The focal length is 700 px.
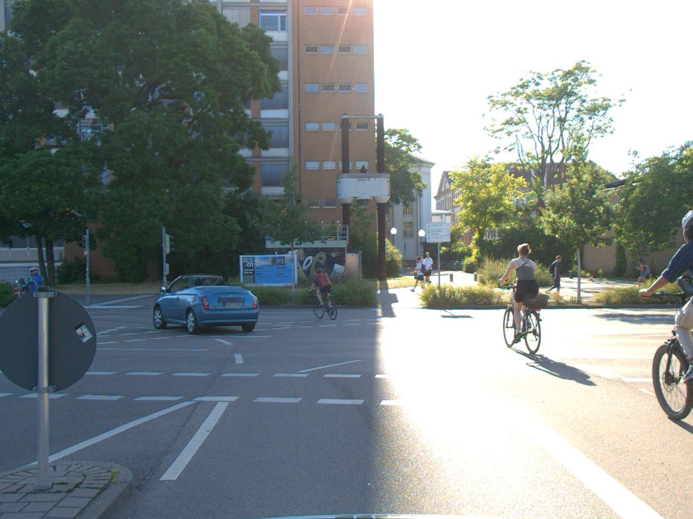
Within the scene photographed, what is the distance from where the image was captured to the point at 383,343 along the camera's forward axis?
530 inches

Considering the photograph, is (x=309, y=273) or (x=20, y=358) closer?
(x=20, y=358)

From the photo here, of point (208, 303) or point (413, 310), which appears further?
point (413, 310)

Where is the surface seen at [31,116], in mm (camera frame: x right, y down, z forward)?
(-17724, -7700, 39527)

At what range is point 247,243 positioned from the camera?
159 feet

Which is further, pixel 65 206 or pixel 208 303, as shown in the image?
pixel 65 206

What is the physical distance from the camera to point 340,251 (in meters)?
41.2

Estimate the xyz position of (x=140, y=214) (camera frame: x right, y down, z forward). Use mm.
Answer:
(-11685, -2449, 39799)

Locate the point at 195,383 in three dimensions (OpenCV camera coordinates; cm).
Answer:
(-189, 149, 882)

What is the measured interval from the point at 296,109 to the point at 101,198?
32849mm

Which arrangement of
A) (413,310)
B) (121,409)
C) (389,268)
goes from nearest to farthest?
1. (121,409)
2. (413,310)
3. (389,268)

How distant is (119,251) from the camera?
40.5 m

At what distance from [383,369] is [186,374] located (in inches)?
108

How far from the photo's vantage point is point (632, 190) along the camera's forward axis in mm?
36413

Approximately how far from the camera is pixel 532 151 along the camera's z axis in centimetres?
6356

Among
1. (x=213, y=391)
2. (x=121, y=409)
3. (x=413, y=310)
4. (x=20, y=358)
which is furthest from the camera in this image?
(x=413, y=310)

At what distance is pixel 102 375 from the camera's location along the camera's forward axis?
967cm

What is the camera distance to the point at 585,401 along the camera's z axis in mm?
7292

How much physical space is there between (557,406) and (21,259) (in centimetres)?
5573

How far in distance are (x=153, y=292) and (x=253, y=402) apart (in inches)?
1329

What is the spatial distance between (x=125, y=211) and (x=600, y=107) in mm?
37372

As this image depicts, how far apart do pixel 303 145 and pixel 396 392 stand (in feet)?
203

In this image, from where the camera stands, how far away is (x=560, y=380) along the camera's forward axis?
8.57 m
